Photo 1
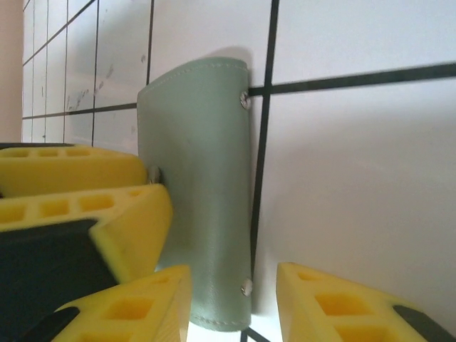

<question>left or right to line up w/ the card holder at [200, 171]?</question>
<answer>left</answer>
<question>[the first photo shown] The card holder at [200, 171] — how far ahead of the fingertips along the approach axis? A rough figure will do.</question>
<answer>35mm</answer>
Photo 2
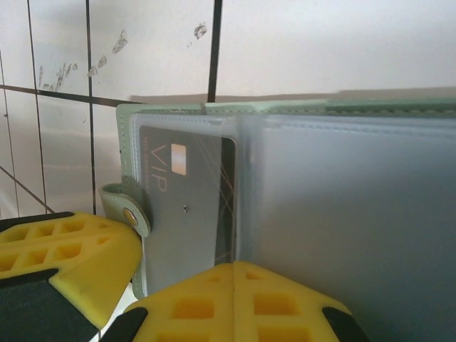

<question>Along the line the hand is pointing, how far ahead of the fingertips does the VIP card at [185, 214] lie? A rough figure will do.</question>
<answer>23mm</answer>
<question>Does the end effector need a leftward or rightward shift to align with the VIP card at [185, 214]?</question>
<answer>left</answer>
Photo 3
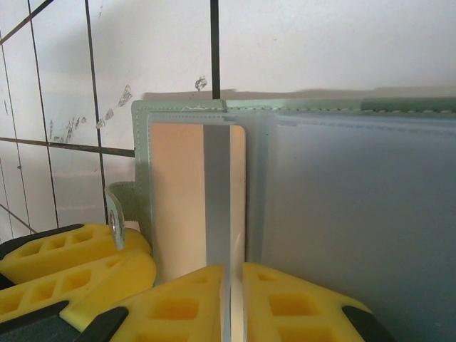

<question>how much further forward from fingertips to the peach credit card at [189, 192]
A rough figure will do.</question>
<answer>33mm</answer>
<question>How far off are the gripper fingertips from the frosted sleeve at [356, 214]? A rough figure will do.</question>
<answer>44mm</answer>
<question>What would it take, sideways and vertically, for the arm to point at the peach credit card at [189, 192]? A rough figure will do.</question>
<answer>left: 18mm, up: 13mm</answer>
